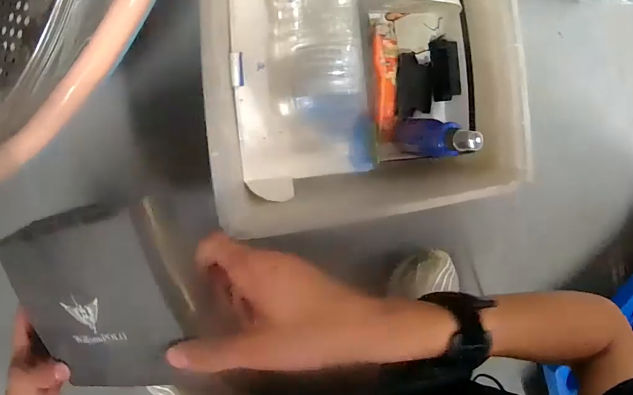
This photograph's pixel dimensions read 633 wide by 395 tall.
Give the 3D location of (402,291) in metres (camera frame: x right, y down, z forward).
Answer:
(0.119, 0.135, 0.524)

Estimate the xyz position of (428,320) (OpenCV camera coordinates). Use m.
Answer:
(0.069, 0.080, 0.229)

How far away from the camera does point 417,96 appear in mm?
442

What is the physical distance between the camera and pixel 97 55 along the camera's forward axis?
26.3 centimetres

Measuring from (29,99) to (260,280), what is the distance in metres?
0.31

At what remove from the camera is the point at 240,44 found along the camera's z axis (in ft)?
1.19

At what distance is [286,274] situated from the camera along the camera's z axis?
235 millimetres

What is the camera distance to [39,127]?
270mm

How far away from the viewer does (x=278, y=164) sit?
389mm

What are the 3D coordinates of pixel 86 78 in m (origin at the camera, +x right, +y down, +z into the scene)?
(-0.195, -0.090, 0.266)

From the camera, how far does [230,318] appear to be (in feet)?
0.73

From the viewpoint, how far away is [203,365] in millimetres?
206

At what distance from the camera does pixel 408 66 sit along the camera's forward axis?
43.5cm
